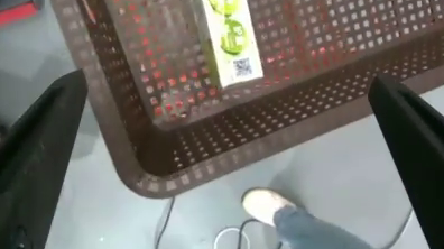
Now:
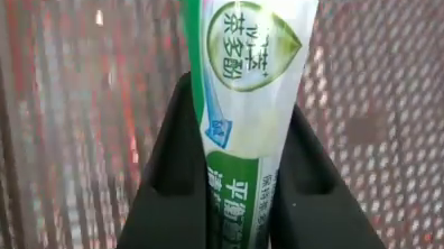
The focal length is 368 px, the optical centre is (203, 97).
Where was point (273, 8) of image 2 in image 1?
out of view
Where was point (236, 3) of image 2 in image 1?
out of view
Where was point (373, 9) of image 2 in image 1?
out of view
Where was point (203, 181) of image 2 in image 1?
on the gripper
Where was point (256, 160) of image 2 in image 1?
moved
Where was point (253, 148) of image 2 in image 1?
out of view
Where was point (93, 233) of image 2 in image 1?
[160, 35]
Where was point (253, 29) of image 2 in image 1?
out of view
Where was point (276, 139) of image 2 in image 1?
out of view
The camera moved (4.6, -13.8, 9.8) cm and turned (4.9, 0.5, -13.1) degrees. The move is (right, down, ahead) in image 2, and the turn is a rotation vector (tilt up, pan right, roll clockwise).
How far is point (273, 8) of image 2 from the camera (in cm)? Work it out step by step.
Same point in image 1: out of view, so can't triangulate
Estimated depth ≈ 5.9 cm
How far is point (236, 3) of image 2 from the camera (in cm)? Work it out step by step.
Same point in image 1: out of view, so can't triangulate
Estimated depth ≈ 5.9 cm
